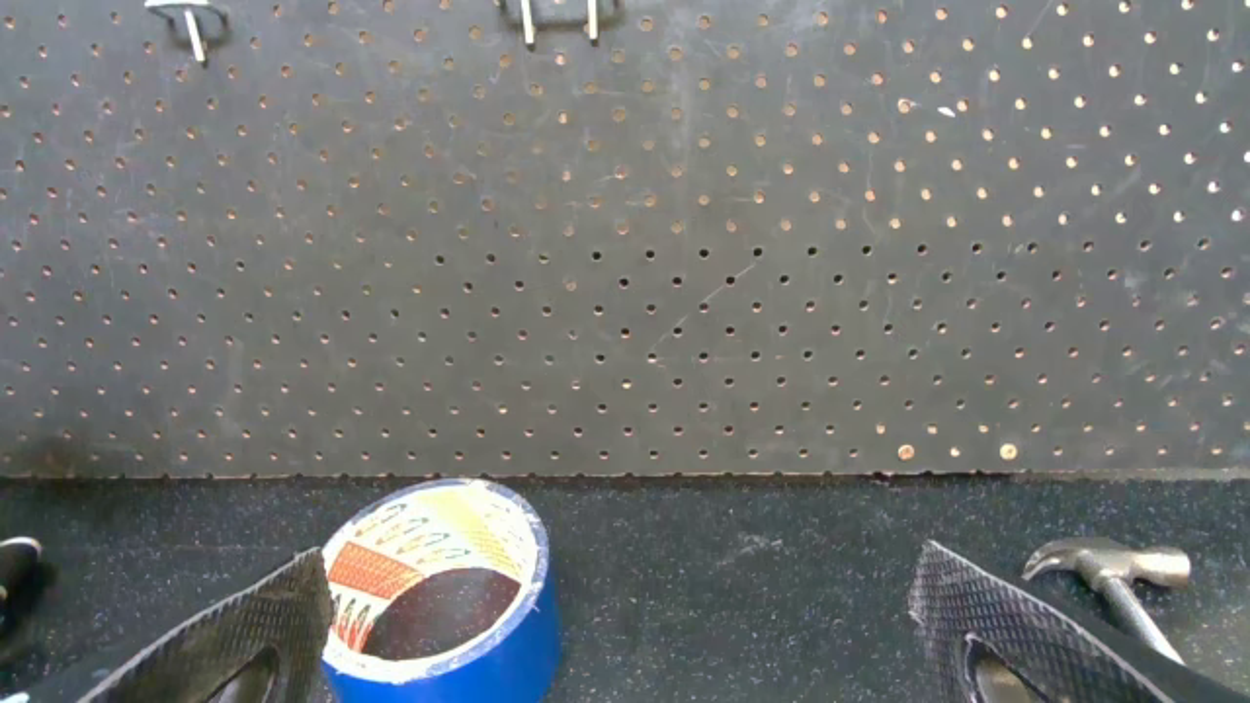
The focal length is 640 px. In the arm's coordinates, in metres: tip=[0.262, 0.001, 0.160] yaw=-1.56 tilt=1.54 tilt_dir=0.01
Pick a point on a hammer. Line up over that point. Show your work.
Hammer: pixel (1108, 565)
Going straight down, the gripper lands: below the picture
Offset right in the picture ≈ 0.192 m
Offset up in the picture ≈ 0.117 m
Picture right, in the arm's axes = (cos(yaw), sin(yaw)) = (cos(-1.56), sin(-1.56)) = (0.011, -1.000)
Picture up, in the arm's axes = (-sin(yaw), cos(yaw)) = (1.000, 0.011)
Move = offset right × picture right + offset up × picture up = 0.192 × (0.011, -1.000) + 0.117 × (1.000, 0.011) = (0.119, -0.191) m
Target = tip + move = (0.262, 0.001) + (0.119, -0.191) = (0.381, -0.190) m
Length of the move = √(0.119² + (-0.191)²) = 0.225 m
Lined up before the move (within 0.02 m)? 0.225 ≥ 0.02, so no
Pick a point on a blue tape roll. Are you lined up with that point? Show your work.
Blue tape roll: pixel (500, 666)
Going straight down, the gripper lands: below the picture
Offset right in the picture ≈ -0.045 m
Offset up in the picture ≈ 0.057 m
Picture right, in the arm's axes = (cos(yaw), sin(yaw)) = (cos(-1.56), sin(-1.56)) = (0.011, -1.000)
Picture up, in the arm's axes = (-sin(yaw), cos(yaw)) = (1.000, 0.011)
Move = offset right × picture right + offset up × picture up = -0.045 × (0.011, -1.000) + 0.057 × (1.000, 0.011) = (0.057, 0.046) m
Target = tip + move = (0.262, 0.001) + (0.057, 0.046) = (0.319, 0.047) m
Length of the move = √(0.057² + 0.046²) = 0.073 m
Lined up (within 0.02 m)? 0.073 ≥ 0.02, so no
